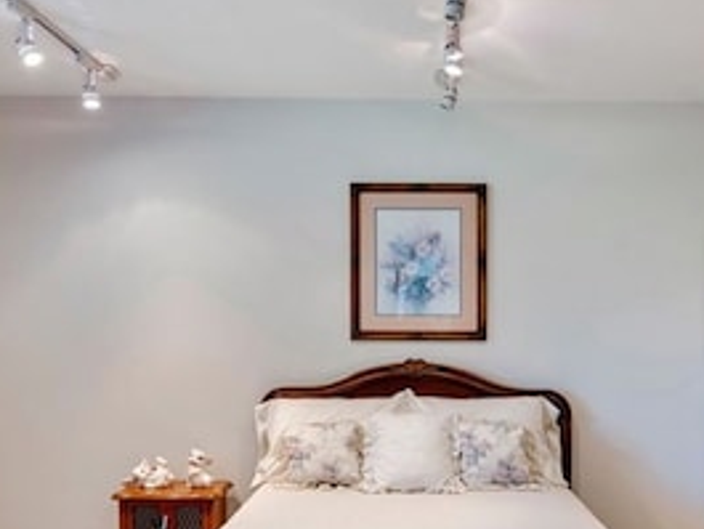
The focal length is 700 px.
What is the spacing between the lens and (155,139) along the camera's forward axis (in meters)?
3.62

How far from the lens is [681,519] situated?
10.6ft

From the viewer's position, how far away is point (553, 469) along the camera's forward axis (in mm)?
2987

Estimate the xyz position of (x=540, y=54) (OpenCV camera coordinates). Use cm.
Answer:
(79, -84, 292)

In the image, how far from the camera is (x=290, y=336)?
137 inches

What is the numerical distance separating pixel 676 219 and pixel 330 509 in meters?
2.19

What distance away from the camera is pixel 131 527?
3221 millimetres

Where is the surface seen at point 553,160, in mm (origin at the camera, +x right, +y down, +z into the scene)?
(1018, -494, 3483)

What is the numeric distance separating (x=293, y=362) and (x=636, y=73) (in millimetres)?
2059

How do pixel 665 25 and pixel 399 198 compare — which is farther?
pixel 399 198

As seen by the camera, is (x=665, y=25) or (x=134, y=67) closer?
(x=665, y=25)

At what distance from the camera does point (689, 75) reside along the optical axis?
3.10 metres

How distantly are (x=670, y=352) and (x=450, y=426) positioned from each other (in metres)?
1.22

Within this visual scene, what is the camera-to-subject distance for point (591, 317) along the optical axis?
3386mm

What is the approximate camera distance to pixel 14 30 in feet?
9.59

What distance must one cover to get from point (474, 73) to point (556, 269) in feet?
3.34

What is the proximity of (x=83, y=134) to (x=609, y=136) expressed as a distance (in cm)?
260

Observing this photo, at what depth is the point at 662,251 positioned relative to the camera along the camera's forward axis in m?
3.39

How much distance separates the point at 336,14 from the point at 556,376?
6.35 feet

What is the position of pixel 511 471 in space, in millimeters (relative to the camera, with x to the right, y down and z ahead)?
(691, 892, 2870)

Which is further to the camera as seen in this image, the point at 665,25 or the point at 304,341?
the point at 304,341
